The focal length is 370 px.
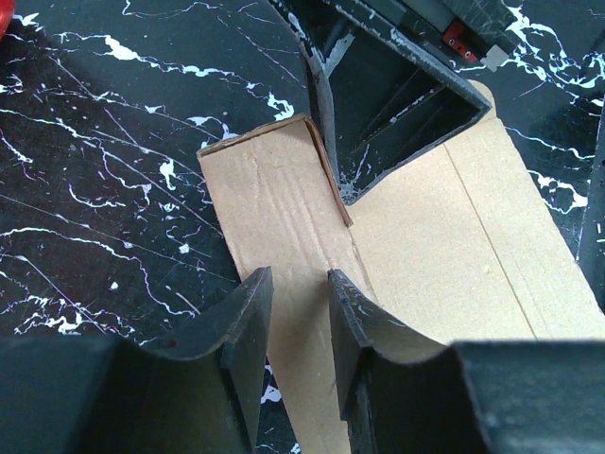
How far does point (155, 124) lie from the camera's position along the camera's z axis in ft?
0.837

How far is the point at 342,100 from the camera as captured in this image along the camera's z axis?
0.141 meters

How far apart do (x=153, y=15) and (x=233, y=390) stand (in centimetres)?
29.6

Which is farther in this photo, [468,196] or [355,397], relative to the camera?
[468,196]

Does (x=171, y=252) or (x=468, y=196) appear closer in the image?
(x=171, y=252)

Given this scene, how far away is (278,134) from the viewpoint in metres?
0.163

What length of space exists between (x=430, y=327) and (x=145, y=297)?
18.2 centimetres

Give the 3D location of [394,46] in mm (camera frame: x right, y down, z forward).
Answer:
(28, -56, 111)

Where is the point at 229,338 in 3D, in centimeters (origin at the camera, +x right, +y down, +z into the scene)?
(-1.6, 2.3, 7.9)

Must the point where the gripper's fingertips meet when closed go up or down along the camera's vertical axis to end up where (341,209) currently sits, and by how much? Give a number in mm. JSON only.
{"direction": "up", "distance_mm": 28}

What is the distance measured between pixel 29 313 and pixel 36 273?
0.080 feet

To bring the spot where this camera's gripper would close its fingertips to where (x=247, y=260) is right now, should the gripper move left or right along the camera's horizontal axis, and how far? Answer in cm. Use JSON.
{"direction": "left", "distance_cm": 2.2}

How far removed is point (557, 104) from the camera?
0.281 meters

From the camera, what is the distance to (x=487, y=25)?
4.61 inches

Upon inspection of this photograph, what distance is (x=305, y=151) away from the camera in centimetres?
16.2

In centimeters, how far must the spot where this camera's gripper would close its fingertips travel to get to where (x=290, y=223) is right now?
2.4

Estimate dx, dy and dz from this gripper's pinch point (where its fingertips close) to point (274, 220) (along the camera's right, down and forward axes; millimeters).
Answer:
(-10, -23, 8)

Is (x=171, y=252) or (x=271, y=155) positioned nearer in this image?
(x=271, y=155)

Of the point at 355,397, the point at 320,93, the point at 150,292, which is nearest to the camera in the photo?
the point at 355,397

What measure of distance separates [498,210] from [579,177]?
7.2 cm

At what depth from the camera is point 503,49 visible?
0.410 feet

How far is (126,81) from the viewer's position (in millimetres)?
260

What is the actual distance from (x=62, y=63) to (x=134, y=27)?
0.057 metres

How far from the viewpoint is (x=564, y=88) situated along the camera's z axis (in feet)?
0.934

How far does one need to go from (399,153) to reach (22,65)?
271 millimetres

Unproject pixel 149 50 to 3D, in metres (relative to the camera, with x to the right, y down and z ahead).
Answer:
(-0.112, -0.131, 0.266)

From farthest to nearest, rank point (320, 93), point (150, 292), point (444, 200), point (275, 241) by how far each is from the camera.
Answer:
point (444, 200)
point (150, 292)
point (275, 241)
point (320, 93)
